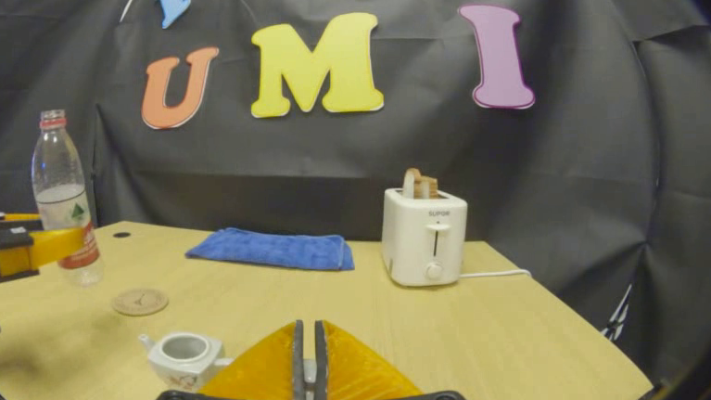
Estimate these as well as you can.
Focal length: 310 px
Prompt: Is the spot at column 453, row 35 nearer than 0.3m to the camera or not?
Response: No.

Prompt: Camera-to-spot at column 167, row 178 range?
Response: 0.898m.

Prompt: Determine whether the spot at column 160, row 91 is positioned farther from the camera than the spot at column 317, row 269.
Response: Yes.

Prompt: If you measured from the camera, how much farther would the spot at column 196, row 89 be than the spot at column 390, row 321?
Response: 0.466m.

Prompt: What distance separates the spot at column 285, row 193 from the camera?
Response: 0.806m.

Prompt: Compute the norm of the vector from the spot at column 453, row 35 to the spot at column 390, row 321.
Response: 0.723m.

Prompt: how far the spot at column 317, row 269 from the spot at column 160, row 91
Response: 0.939m.

Prompt: how far is the spot at column 167, row 178 from the spot at column 285, row 193 in real life
Response: 0.466m.

